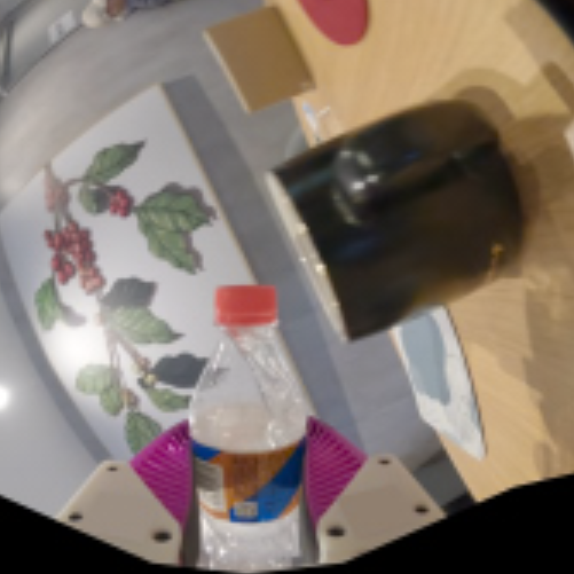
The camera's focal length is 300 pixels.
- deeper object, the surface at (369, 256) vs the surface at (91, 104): The surface at (91, 104).
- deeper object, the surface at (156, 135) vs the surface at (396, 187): The surface at (156, 135).
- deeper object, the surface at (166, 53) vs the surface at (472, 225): The surface at (166, 53).
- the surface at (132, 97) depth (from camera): 107.9 centimeters.
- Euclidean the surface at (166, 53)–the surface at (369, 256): 160.9 centimeters.
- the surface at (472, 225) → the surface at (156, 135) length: 132.3 centimeters.
